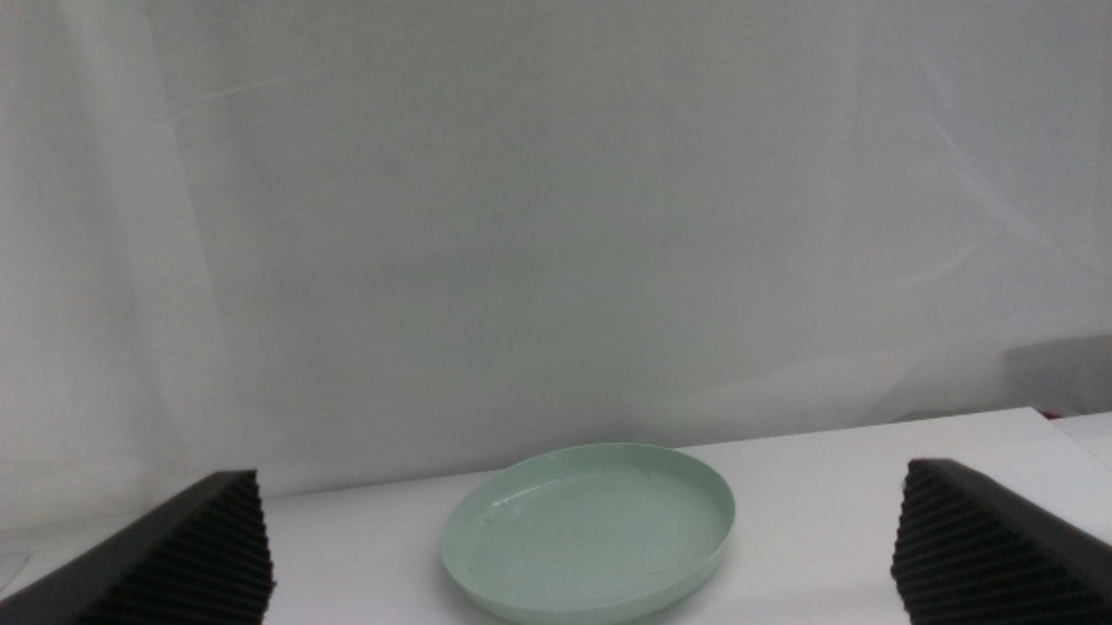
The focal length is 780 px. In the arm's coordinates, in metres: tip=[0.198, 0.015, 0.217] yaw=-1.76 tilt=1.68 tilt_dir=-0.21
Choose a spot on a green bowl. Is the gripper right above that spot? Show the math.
Green bowl: pixel (591, 528)
Spot straight below the gripper: below the picture
Error right in the picture ≈ -0.011 m
Error up in the picture ≈ 0.358 m
Picture right, in the arm's axes = (cos(yaw), sin(yaw)) = (cos(-1.76), sin(-1.76)) = (-0.188, -0.982)
Picture up, in the arm's axes = (-sin(yaw), cos(yaw)) = (0.982, -0.188)
Move = error right × picture right + error up × picture up = -0.011 × (-0.188, -0.982) + 0.358 × (0.982, -0.188) = (0.354, -0.057) m
Goal = tip + move = (0.198, 0.015) + (0.354, -0.057) = (0.552, -0.042) m
Length of the move = √(0.354² + (-0.057)²) = 0.359 m
Lined up (within 0.02 m)? 0.359 ≥ 0.02, so no
